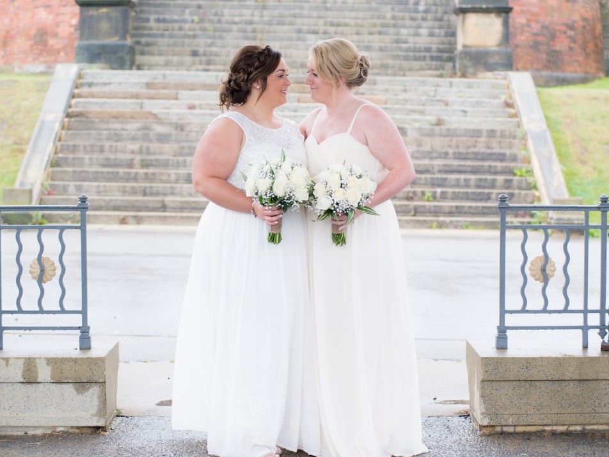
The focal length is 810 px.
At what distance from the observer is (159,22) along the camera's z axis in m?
20.8

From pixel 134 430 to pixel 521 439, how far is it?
6.69 ft

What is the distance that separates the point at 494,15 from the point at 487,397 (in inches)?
688

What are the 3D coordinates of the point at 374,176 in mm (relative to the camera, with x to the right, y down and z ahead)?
(361, -266, 4188)

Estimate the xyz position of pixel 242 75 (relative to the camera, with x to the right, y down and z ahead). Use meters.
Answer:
(-0.31, -0.77, 4.09)

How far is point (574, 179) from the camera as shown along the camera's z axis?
1434cm

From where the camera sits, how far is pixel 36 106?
16286 millimetres

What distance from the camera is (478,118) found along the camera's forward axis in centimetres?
1561

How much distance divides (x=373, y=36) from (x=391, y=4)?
193cm

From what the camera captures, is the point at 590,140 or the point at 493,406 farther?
the point at 590,140

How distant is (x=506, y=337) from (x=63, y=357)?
2.31m

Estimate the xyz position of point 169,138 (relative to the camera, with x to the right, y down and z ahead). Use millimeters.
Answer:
(-2481, -1657, 15008)

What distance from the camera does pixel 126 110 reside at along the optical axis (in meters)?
15.6

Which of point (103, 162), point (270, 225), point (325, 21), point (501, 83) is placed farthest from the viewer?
point (325, 21)

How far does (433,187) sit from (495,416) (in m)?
10.2

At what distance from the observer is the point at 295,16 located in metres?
21.1

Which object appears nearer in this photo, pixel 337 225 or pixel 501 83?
pixel 337 225

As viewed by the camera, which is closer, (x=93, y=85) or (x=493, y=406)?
(x=493, y=406)

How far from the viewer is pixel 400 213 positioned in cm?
1356

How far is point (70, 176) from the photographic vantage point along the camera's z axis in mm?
14289

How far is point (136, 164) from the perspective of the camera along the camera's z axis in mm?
14639

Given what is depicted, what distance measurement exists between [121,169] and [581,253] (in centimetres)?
794

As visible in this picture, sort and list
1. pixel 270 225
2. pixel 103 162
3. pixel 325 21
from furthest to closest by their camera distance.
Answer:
pixel 325 21
pixel 103 162
pixel 270 225
